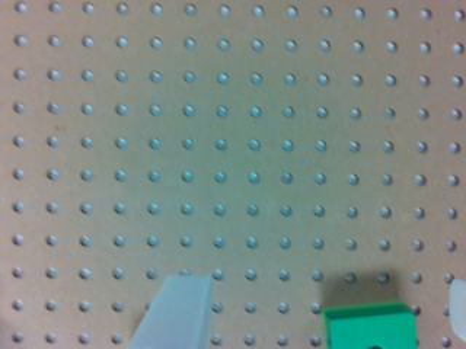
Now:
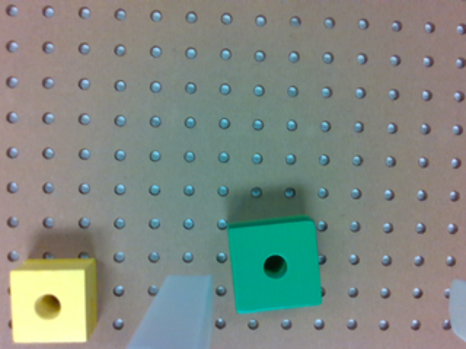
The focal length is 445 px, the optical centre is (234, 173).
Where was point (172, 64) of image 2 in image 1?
[269, 156]
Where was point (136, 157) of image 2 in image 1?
[234, 244]
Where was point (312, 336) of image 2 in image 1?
out of view
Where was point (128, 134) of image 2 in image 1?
[227, 222]
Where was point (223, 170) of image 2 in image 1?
[317, 256]
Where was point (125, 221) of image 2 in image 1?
[223, 305]
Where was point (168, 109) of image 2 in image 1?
[265, 198]
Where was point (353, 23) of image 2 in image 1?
[446, 114]
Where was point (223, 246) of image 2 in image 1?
[317, 330]
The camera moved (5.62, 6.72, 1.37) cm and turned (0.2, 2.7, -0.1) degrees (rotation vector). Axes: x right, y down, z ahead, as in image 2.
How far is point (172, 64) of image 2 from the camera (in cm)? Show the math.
Same point in image 1: (269, 156)
Lens distortion: small
With the camera's turn undone = (269, 156) rotated by (-0.2, -2.7, 0.1) degrees = (248, 158)
Disparity in y = 158 - 64 = 94 px
Pixels from centre = 158 - 173 = -15 px
Depth = (focal length × move down - pixels from centre × move ahead) / disparity = (445 × 6.72 - (-15) × 1.37) / 94 = (2990.4 - (-20.55)) / 94 = 3010.95 / 94 = 32.0 cm
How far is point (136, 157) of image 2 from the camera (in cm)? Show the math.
Same point in image 1: (234, 244)
Lens distortion: small
With the camera's turn undone = (234, 244) rotated by (-0.2, -2.7, 0.1) degrees = (213, 246)
Disparity in y = 246 - 157 = 89 px
Pixels from centre = 246 - 173 = 73 px
Depth = (focal length × move down - pixels from centre × move ahead) / disparity = (445 × 6.72 - 73 × 1.37) / 89 = (2990.4 - 100.01) / 89 = 2890.39 / 89 = 32.5 cm
